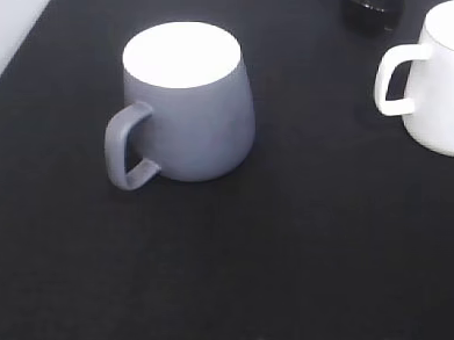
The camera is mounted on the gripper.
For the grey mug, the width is 8.4 cm.
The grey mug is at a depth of 34.3 cm.
